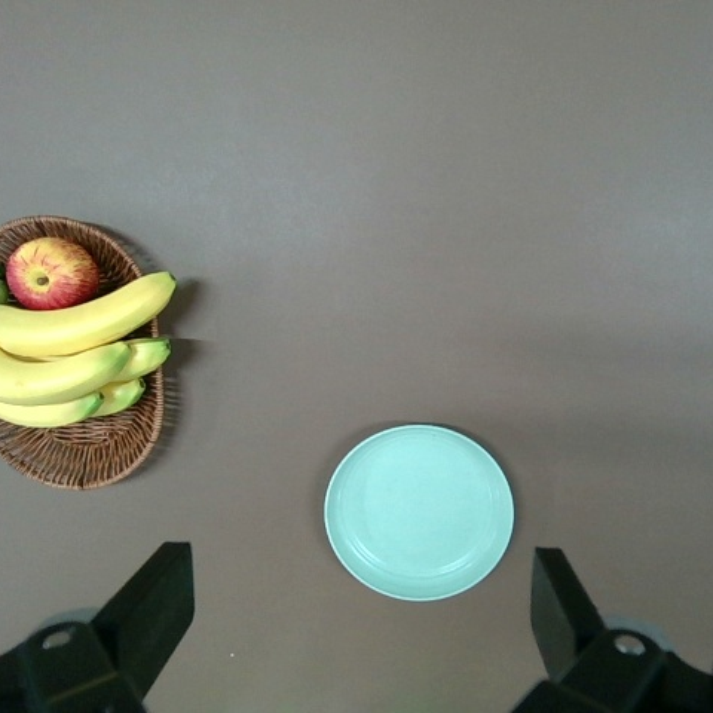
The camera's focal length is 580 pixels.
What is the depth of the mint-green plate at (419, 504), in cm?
63.7
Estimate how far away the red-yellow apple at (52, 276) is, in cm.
54.0
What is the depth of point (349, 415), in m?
0.61
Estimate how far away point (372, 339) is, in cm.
60.0
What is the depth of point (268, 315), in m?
0.60
